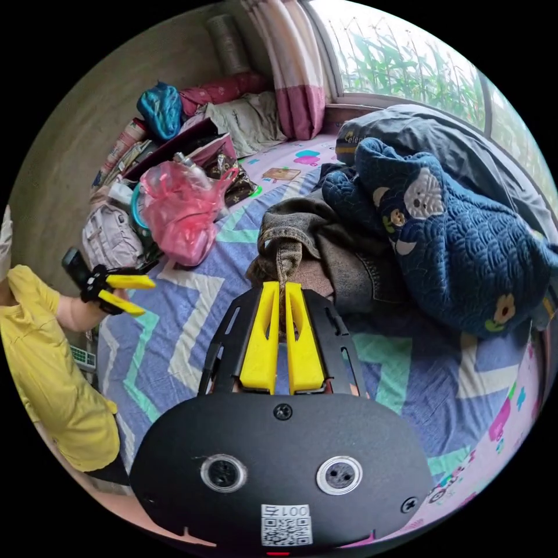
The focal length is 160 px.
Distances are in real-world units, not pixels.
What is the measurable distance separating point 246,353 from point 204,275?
0.370 m

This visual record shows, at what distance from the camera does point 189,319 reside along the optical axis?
0.338 metres

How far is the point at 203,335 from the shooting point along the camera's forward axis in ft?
1.021

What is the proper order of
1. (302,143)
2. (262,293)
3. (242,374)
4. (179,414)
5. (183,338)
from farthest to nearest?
1. (302,143)
2. (183,338)
3. (262,293)
4. (242,374)
5. (179,414)

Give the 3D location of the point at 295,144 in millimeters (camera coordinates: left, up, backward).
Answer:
(-103, 980, -896)

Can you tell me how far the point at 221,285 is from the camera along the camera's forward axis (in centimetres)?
36.2

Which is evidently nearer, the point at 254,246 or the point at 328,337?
the point at 328,337

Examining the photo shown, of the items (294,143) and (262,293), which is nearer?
(262,293)

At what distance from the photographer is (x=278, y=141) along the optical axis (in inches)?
38.11

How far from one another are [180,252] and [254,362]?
41.1 centimetres

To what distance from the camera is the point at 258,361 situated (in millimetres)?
67

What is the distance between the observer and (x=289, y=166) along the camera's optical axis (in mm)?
696

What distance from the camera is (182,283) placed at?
40.1 cm

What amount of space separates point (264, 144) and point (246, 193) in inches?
30.19

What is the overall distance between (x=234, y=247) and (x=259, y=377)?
39.1 centimetres

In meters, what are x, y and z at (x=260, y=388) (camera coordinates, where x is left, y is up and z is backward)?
(0.009, -0.043, -0.060)

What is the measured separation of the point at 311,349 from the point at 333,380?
18mm

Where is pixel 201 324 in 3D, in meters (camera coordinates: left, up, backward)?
(0.172, -0.085, -0.326)

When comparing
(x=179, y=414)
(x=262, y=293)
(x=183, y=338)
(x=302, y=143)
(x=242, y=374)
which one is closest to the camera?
(x=179, y=414)

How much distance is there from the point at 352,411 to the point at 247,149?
1348 mm

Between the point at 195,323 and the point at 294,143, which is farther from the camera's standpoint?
the point at 294,143

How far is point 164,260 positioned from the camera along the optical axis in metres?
0.481

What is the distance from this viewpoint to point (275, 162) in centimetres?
76.4
